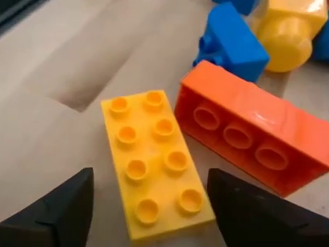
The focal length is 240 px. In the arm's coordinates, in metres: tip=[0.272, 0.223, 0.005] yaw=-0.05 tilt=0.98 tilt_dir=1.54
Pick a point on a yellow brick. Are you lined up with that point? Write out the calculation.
Yellow brick: pixel (156, 165)
Where the gripper would land if lowered straight down: (153, 178)
Gap right in the image: about 0.001 m
Gap up in the image: about 0.001 m
Image right, in the arm's axes = (cos(yaw), sin(yaw)) = (cos(-0.05), sin(-0.05)) = (0.999, -0.050)
Image up, in the arm's axes = (-sin(yaw), cos(yaw)) = (0.050, 0.999)
Move = gap right * image right + gap up * image up = 0.001 * (0.999, -0.050) + 0.001 * (0.050, 0.999) = (0.001, 0.001) m
Goal = tip + move = (0.272, 0.223) + (0.001, 0.001) = (0.273, 0.224) m
Length of the move = sqrt(0.001^2 + 0.001^2) = 0.001 m
Lined up (within 0.02 m)? 0.001 < 0.02, so yes
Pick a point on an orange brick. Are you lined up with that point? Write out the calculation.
Orange brick: pixel (260, 135)
Where the gripper would land if lowered straight down: (153, 178)
Gap right in the image: about 0.043 m
Gap up in the image: about 0.009 m
Image right, in the arm's axes = (cos(yaw), sin(yaw)) = (cos(-0.05), sin(-0.05)) = (0.999, -0.050)
Image up, in the arm's axes = (-sin(yaw), cos(yaw)) = (0.050, 0.999)
Move = gap right * image right + gap up * image up = 0.043 * (0.999, -0.050) + 0.009 * (0.050, 0.999) = (0.043, 0.007) m
Goal = tip + move = (0.272, 0.223) + (0.043, 0.007) = (0.315, 0.230) m
Length of the move = sqrt(0.043^2 + 0.007^2) = 0.044 m
Lined up (within 0.02 m)? 0.044 >= 0.02, so no
